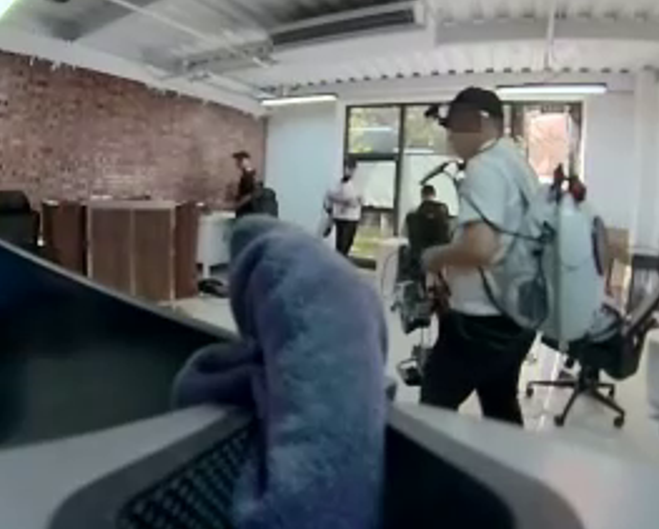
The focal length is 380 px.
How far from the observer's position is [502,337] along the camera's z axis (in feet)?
3.428

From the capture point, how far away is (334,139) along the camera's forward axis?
5.197 metres

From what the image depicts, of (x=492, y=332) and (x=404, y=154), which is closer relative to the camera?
(x=492, y=332)

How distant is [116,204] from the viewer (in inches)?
104.17

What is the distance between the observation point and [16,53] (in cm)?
254.1

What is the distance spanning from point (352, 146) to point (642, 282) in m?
3.966

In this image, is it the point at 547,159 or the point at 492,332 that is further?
the point at 547,159

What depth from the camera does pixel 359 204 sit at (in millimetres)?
4855

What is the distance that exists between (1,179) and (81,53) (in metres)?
1.536

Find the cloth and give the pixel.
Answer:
(301, 477)

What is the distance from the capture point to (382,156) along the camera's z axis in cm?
513.5

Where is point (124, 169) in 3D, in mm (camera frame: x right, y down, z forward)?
(-2337, -1047, 3845)

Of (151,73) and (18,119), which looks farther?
(151,73)

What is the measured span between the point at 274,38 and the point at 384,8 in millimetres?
1126

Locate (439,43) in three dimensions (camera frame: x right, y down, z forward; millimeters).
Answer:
(1054, -2053, 3108)

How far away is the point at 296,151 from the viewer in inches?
216.60

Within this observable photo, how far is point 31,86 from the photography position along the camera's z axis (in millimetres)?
2754

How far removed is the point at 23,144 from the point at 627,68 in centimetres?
645.7
